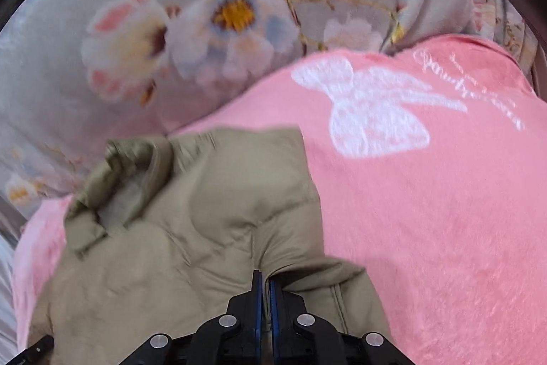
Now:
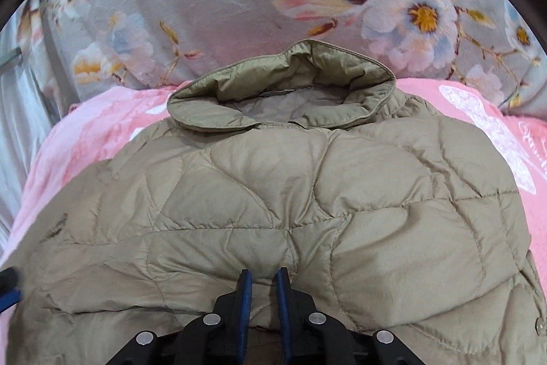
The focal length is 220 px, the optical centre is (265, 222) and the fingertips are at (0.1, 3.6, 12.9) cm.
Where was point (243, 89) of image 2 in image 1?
[98, 197]
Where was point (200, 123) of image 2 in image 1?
[75, 246]
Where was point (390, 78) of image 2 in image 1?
[153, 150]
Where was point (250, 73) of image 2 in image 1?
[92, 186]
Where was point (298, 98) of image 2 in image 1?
[132, 184]
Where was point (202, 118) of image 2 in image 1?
[76, 241]
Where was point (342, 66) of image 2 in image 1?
[128, 155]
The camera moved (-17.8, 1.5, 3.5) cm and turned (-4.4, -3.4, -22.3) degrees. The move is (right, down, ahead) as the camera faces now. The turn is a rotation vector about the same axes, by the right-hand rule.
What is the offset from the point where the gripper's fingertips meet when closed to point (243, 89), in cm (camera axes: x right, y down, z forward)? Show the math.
Match in image 1: (98, 197)
Lens distortion: too large to triangulate
Depth by eye ~ 23.7 cm
Right of the camera ~ -2.7 cm
Down from the camera ~ -16.5 cm
Offset = (right, down, depth) - fingertips = (-2.7, -16.5, 23.7) - (0.1, 3.6, 12.9) = (-2.8, -20.1, 10.8) cm
Between the fingers? no
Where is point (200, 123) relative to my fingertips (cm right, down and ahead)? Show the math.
Match in image 1: (75, 246)
Lens distortion: too large to triangulate
Depth by eye ~ 20.4 cm
Right of the camera ~ -6.8 cm
Down from the camera ~ -10.2 cm
Offset = (right, down, depth) - fingertips = (-6.8, -10.2, 20.4) - (0.1, 3.6, 12.9) = (-6.9, -13.8, 7.5) cm
Between the fingers? no
